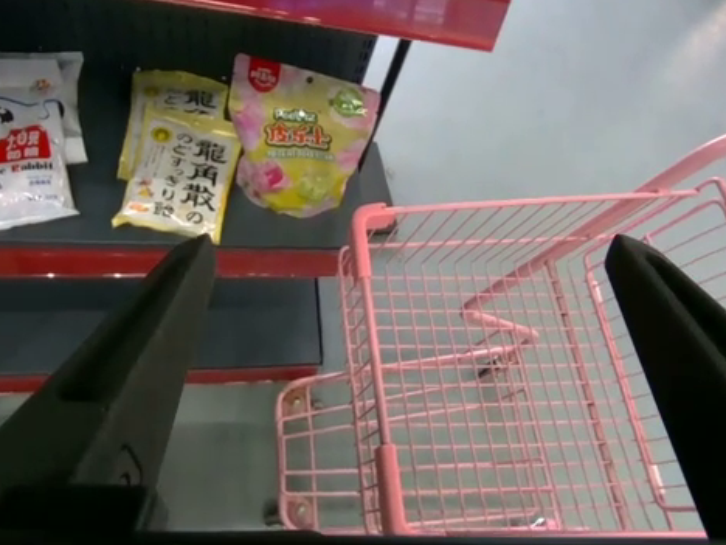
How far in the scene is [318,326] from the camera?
106.1 cm

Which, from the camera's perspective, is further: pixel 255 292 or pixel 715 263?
pixel 715 263

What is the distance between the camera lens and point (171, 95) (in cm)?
72.4

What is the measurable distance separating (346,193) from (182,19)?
0.320 metres

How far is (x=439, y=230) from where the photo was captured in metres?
1.392

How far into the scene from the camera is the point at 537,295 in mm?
1305

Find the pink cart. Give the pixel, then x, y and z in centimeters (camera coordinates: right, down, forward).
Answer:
(526,378), at (38.3, 24.8, 119.2)

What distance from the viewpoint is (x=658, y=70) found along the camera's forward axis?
1941 mm

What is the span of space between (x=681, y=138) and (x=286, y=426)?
1699 mm

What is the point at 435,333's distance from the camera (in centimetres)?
122.6

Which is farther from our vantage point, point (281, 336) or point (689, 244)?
point (689, 244)

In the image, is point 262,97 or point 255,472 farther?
point 255,472

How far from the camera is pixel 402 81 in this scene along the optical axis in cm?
162.7

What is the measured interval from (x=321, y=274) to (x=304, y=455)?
1.516 feet

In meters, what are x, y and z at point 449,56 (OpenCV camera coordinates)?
(0.292, -0.727, 1.726)

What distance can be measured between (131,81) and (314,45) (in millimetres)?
267

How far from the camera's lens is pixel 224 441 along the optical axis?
101.8cm

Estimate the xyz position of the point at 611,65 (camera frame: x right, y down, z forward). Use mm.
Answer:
(929, -768, 1895)
